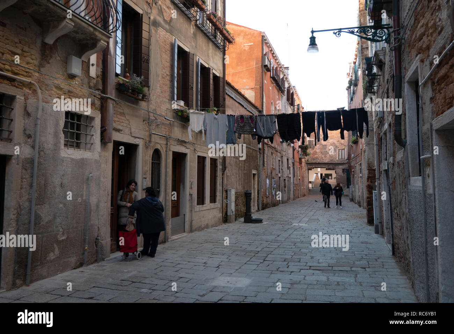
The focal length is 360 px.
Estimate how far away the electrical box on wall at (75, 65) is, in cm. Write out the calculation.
Edge pixels: (74, 56), (74, 76)
Actual span ~ 35.1 cm
Span in the image = 76 - 56 = 20 px
Distance from the camera = focal length * actual span / span in the image = 360 * 35.1 / 20 = 631.8 cm
